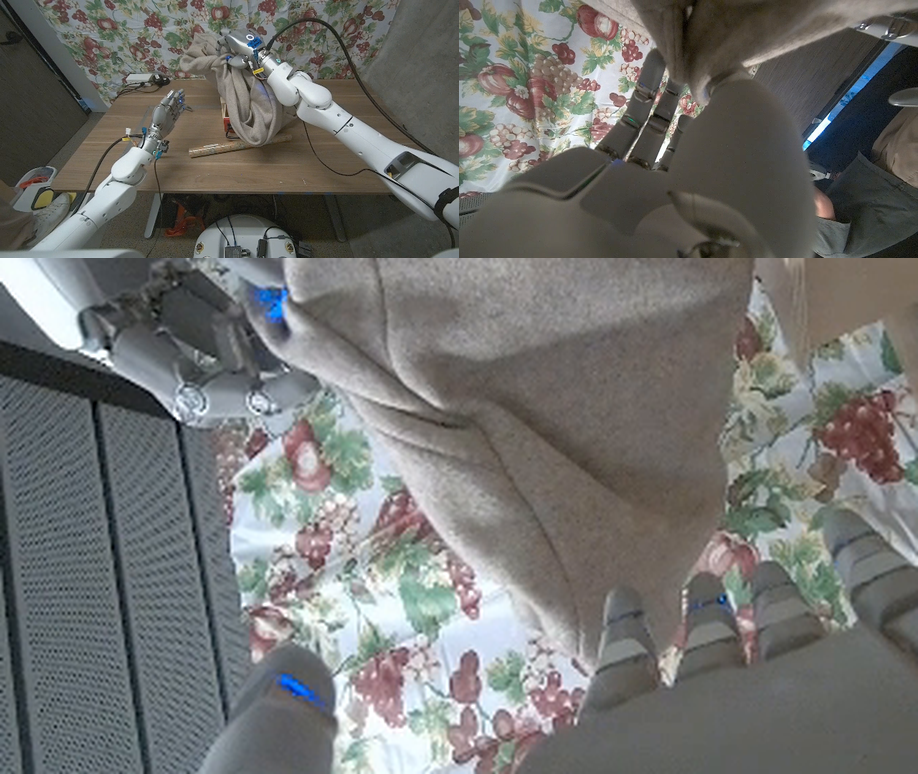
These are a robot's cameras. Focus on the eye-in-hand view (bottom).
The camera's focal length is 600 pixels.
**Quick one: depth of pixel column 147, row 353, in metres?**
0.33m

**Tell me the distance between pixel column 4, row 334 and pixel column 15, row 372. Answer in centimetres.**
7cm

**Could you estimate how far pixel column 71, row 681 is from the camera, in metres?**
1.44m

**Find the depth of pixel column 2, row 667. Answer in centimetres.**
135cm

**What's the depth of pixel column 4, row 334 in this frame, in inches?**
63in

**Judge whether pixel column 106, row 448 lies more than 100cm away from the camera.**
Yes

